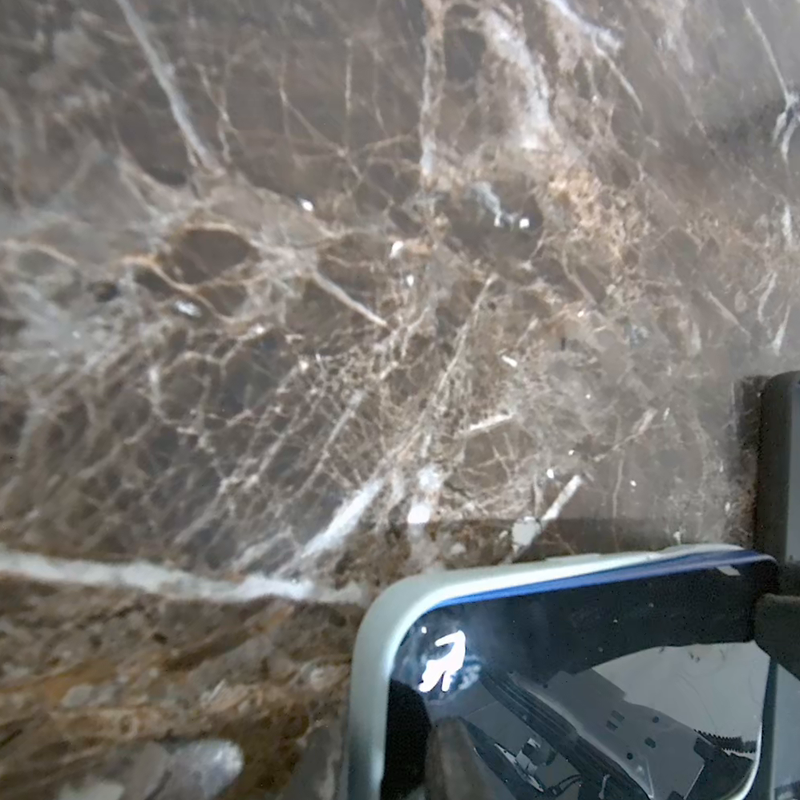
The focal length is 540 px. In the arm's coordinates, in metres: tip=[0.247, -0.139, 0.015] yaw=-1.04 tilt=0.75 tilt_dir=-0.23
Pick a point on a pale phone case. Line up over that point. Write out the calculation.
Pale phone case: pixel (363, 717)
Spot straight below the gripper: (381, 758)
Gap right in the picture ≈ -0.005 m
Gap up in the picture ≈ 0.007 m
Picture right, in the arm's axes = (cos(yaw), sin(yaw)) = (cos(-1.04), sin(-1.04)) = (0.506, -0.862)
Picture up, in the arm's axes = (-sin(yaw), cos(yaw)) = (0.862, 0.506)
Move = gap right · picture right + gap up · picture up = -0.005 · (0.506, -0.862) + 0.007 · (0.862, 0.506) = (0.004, 0.008) m
New position = tip + move = (0.247, -0.139) + (0.004, 0.008) = (0.251, -0.131) m
Distance to move = √(0.004² + 0.008²) = 0.009 m
Lined up already (within 0.02 m)? 0.009 < 0.02, so yes
